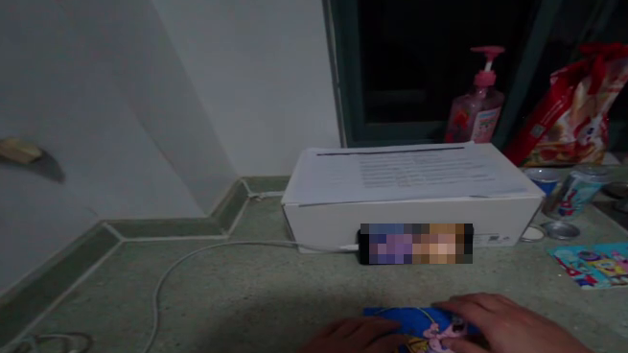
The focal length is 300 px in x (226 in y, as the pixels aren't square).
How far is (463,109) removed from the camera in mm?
559

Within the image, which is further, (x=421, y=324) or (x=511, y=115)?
(x=511, y=115)

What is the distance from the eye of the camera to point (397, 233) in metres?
0.38

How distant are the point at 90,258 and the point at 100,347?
0.21 meters

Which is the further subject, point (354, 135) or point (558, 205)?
point (354, 135)

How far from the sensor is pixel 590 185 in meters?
0.41

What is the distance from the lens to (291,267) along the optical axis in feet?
1.42

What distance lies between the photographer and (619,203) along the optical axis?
0.46 metres

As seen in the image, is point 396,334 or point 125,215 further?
point 125,215

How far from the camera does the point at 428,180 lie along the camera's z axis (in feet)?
1.36

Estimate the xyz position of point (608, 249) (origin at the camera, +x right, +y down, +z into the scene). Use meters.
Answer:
(0.448, 0.134, 0.362)

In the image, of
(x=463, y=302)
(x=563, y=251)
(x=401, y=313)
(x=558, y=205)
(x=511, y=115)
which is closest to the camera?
(x=463, y=302)

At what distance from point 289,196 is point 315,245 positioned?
0.321 ft

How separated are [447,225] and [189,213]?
1.376ft

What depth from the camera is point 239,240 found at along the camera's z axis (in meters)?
0.53

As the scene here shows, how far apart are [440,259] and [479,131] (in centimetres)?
35.0

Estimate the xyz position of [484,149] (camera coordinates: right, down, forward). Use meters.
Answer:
(0.294, -0.065, 0.506)

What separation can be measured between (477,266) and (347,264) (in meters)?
0.19

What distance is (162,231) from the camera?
1.804ft

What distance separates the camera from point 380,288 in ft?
1.18

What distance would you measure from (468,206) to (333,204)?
0.18 meters

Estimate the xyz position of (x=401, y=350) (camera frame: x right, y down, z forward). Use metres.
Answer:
(0.090, 0.244, 0.261)

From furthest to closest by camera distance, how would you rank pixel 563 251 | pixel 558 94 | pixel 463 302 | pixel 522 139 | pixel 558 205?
pixel 522 139 > pixel 558 94 > pixel 558 205 > pixel 563 251 > pixel 463 302
